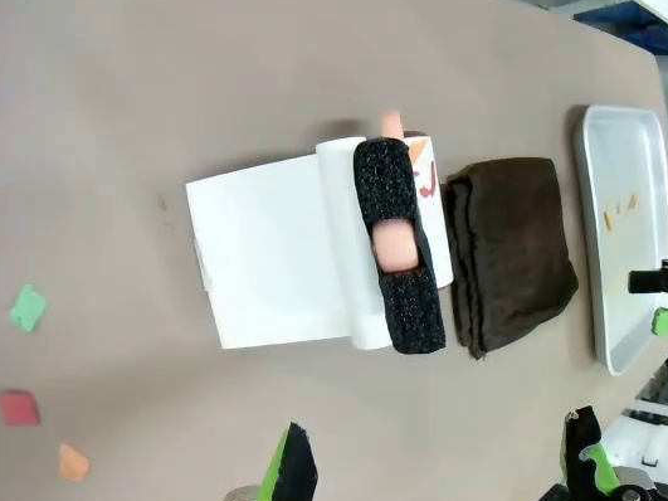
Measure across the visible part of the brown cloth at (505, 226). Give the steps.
Real span ≈ 17.5 cm
Endpoints: (497, 160), (521, 337)
Span in pixels = √((521 − 497)² + (337 − 160)²) = 179 px
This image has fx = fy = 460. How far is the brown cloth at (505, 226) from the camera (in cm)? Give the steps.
Distance = focal length × real span / span in pixels = 460 × 17.5 / 179 = 45.0 cm
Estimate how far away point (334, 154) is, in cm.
21.0
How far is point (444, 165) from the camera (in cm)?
37.5
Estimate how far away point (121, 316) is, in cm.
22.5
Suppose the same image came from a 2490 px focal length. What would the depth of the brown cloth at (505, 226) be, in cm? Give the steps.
Distance = focal length × real span / span in pixels = 2490 × 17.5 / 179 = 243.4 cm
